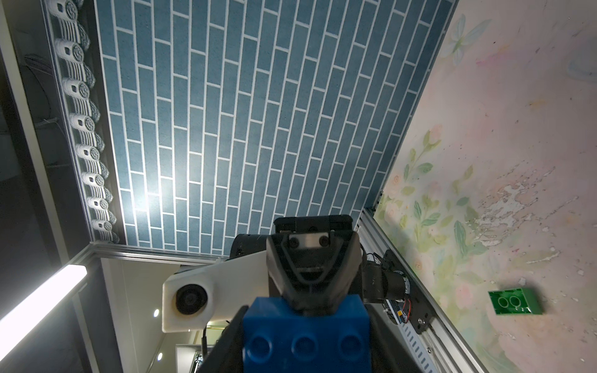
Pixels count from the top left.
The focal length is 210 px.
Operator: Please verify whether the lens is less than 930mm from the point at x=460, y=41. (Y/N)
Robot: Y
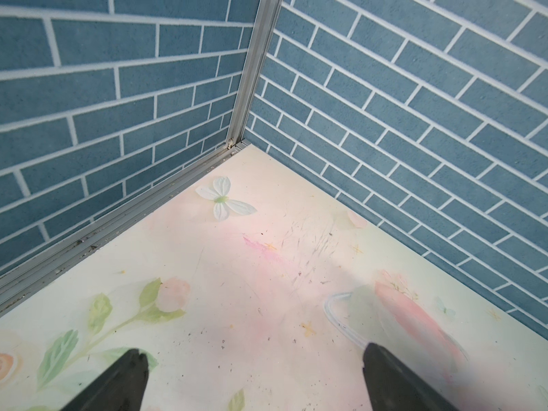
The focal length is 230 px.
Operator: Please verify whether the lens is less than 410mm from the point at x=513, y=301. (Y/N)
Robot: N
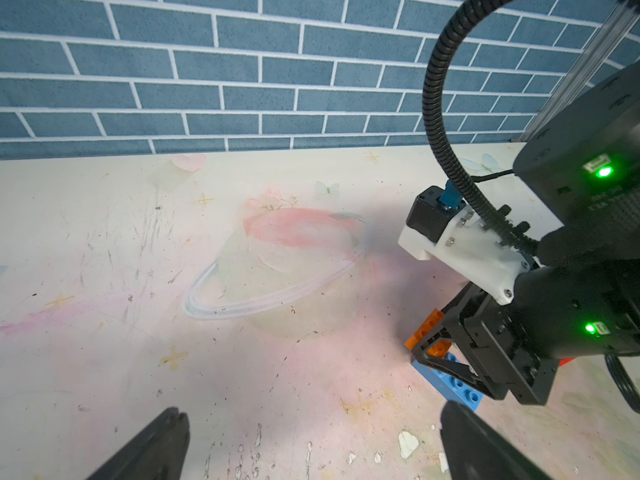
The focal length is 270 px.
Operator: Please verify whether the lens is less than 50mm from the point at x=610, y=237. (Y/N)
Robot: N
